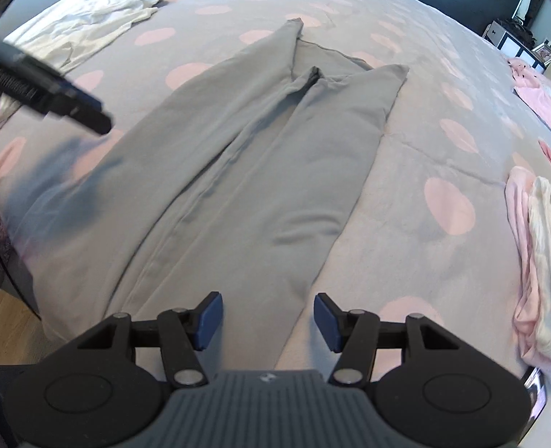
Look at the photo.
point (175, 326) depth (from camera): 7.9 centimeters
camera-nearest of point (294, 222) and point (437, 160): point (294, 222)
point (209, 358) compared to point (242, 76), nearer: point (209, 358)
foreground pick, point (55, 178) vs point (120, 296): point (120, 296)
